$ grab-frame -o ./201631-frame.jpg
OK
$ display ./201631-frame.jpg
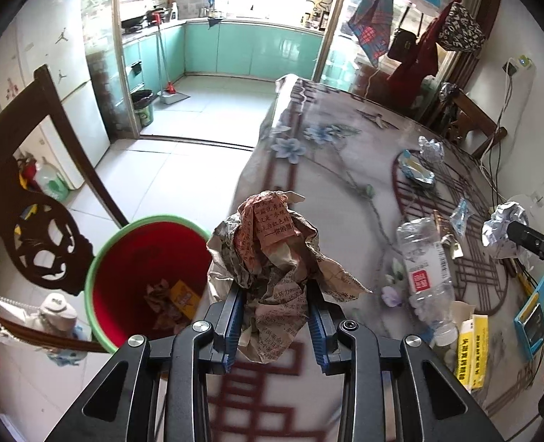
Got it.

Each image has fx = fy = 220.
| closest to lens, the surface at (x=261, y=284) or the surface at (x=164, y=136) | The surface at (x=261, y=284) |
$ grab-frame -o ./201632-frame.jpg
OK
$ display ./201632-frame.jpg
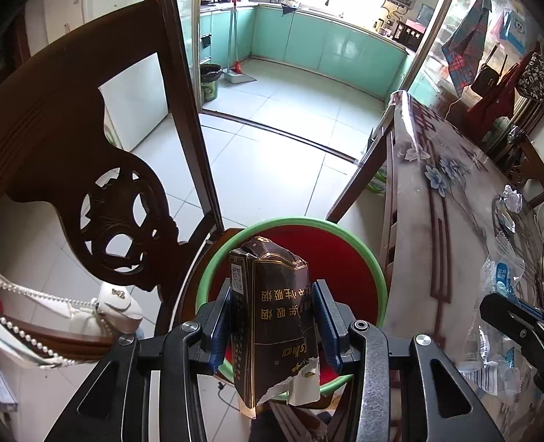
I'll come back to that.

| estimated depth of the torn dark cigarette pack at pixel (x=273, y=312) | 81 mm |
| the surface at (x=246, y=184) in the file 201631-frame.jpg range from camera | 307 mm |
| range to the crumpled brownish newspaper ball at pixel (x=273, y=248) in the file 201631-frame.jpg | 92 mm |
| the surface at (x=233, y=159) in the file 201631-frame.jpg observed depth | 1375 mm |
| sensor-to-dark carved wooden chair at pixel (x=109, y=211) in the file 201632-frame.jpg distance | 206 mm |
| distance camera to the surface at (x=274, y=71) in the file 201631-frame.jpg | 2102 mm |
